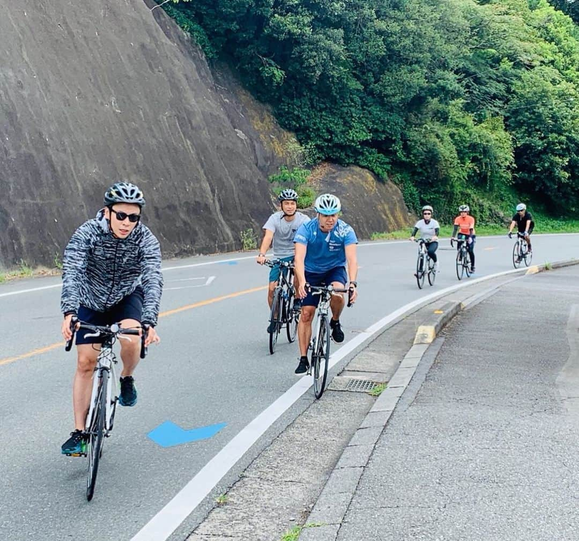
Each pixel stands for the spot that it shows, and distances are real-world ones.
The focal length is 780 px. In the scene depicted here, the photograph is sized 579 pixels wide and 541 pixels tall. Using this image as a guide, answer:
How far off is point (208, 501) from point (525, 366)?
210 inches

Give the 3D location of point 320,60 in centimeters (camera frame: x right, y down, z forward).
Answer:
(142, -965, 3584)

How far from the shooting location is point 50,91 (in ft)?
76.5

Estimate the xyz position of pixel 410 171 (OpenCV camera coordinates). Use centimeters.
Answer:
(684, -560, 4412)

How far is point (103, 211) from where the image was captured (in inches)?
201

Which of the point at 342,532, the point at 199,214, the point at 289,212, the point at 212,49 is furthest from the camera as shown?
the point at 212,49

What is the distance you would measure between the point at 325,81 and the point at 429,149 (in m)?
7.83

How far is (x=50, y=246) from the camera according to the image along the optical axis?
19.9m

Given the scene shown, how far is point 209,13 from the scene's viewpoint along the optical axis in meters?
35.0

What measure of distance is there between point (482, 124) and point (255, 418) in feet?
148

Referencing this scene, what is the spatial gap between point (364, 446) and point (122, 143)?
20.9 meters

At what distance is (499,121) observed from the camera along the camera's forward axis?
160 feet

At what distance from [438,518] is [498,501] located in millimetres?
461

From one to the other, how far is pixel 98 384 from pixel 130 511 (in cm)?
85

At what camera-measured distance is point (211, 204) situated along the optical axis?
90.1 feet

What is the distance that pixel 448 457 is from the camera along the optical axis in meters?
5.36

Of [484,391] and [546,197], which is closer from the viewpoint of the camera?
[484,391]

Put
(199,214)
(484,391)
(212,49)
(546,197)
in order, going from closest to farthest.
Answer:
(484,391) → (199,214) → (212,49) → (546,197)

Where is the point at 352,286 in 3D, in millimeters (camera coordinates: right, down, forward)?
(592, 149, 7328)

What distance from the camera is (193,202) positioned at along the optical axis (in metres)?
26.5

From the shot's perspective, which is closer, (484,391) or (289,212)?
(484,391)

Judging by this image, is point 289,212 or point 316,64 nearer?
point 289,212

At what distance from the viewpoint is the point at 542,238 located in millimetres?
42188
